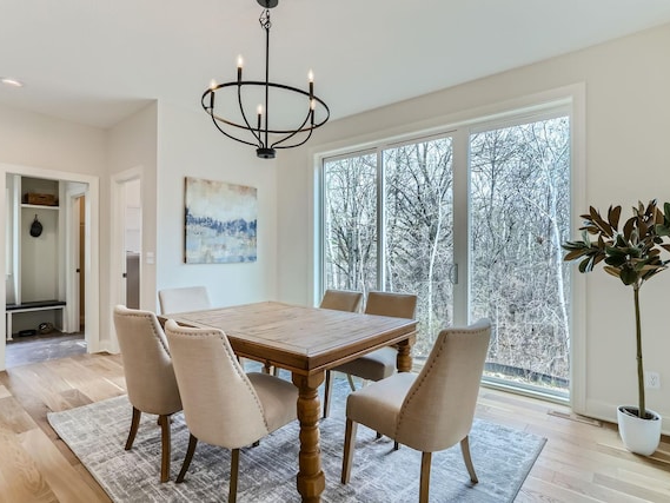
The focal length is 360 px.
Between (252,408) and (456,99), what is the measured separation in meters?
3.09

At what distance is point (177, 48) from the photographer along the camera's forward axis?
2.75 m

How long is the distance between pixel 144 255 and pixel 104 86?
5.38ft

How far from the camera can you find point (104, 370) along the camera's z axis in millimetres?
3772

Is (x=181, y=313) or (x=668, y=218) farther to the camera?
(x=181, y=313)

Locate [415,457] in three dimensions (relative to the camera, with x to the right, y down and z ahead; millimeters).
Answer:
(478, 1225, 2133)

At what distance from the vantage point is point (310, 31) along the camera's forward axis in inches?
98.5

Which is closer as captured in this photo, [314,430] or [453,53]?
[314,430]

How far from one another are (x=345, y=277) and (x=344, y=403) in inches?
65.4

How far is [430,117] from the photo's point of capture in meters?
3.48

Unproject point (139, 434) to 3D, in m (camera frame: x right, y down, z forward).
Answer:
(-1.28, 1.20, 2.40)

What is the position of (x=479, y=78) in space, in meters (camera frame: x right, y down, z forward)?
(1.28, -1.53, 3.16)

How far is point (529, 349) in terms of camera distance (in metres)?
3.04

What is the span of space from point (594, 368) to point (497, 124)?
2118mm

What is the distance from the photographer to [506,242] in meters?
3.12

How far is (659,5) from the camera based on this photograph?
2193mm

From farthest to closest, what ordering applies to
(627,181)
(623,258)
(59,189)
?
(59,189), (627,181), (623,258)

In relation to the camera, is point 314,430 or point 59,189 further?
point 59,189

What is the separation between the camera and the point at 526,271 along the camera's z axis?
3.02 metres

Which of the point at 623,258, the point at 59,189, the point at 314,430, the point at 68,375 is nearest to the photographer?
the point at 314,430

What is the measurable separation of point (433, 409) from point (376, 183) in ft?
9.36

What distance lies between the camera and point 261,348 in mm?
1783

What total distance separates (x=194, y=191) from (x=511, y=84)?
3.26 metres
